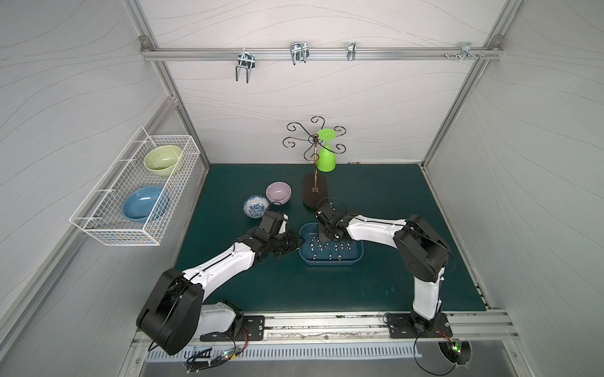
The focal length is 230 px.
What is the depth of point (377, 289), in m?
0.83
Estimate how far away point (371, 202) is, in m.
1.12
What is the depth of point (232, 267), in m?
0.54
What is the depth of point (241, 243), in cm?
61.4
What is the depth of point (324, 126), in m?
0.92
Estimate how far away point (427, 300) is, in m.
0.60
